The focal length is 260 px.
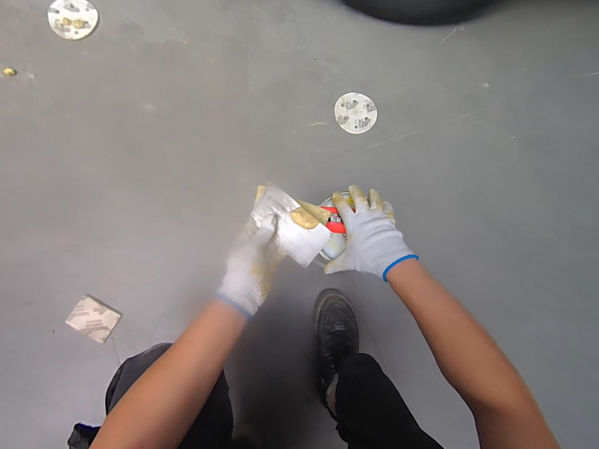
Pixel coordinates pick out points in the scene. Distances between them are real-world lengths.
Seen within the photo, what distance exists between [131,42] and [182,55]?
140 millimetres

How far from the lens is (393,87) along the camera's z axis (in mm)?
720

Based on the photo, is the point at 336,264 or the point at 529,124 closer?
the point at 336,264

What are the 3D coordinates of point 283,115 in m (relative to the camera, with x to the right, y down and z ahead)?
(-0.045, -0.306, 0.714)

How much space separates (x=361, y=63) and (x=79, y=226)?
35.06 inches

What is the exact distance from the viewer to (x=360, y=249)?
0.456 meters

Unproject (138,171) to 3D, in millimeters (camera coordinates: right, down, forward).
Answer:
(-428, -141, 679)

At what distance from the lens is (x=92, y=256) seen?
0.644 metres

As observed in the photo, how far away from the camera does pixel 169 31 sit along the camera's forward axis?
71.4 centimetres

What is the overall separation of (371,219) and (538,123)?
76.2 cm

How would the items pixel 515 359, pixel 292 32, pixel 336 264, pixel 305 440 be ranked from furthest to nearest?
1. pixel 515 359
2. pixel 292 32
3. pixel 305 440
4. pixel 336 264

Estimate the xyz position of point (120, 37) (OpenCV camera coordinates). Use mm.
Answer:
(-492, -514, 702)

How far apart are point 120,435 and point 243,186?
537mm

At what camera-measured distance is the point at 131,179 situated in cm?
67.1

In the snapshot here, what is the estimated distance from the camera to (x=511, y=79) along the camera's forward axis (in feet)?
2.729

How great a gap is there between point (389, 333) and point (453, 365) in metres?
0.314

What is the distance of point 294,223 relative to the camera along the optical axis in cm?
42.7

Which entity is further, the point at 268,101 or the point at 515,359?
the point at 515,359

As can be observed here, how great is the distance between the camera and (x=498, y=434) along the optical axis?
0.294 metres

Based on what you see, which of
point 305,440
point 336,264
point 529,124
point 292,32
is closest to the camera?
point 336,264

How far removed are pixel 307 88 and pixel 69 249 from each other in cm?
76.0

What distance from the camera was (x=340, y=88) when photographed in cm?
73.6

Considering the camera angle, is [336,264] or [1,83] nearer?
[336,264]
